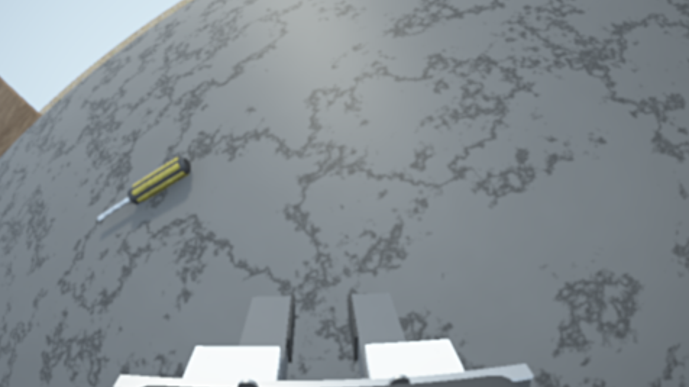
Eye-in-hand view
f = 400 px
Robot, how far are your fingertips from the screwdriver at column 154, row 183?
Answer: That's about 0.301 m.
